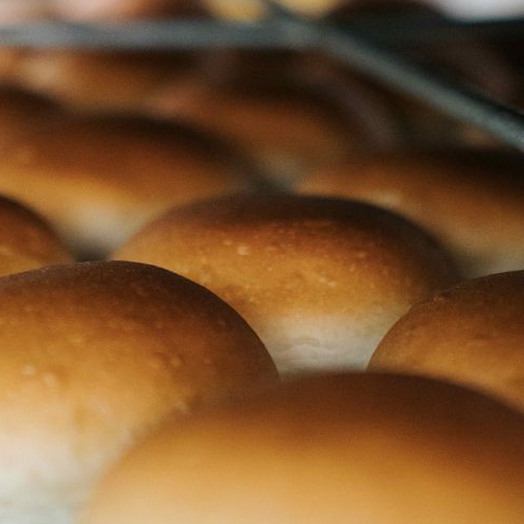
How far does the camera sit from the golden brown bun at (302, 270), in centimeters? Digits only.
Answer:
48.3
